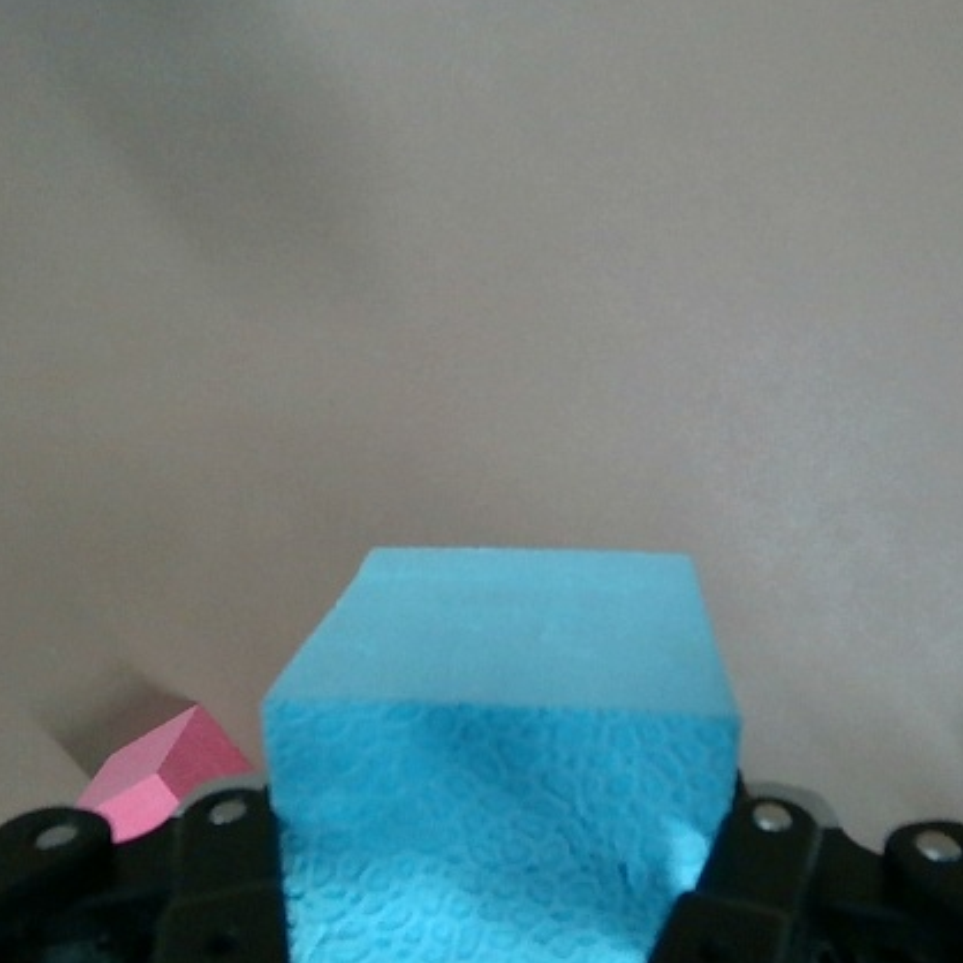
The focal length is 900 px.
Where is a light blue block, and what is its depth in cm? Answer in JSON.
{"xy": [503, 736], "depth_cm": 10.4}
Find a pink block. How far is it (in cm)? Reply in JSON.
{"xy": [185, 754], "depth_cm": 44.0}
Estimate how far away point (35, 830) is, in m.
0.10
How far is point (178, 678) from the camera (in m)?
0.47
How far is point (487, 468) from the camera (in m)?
0.45
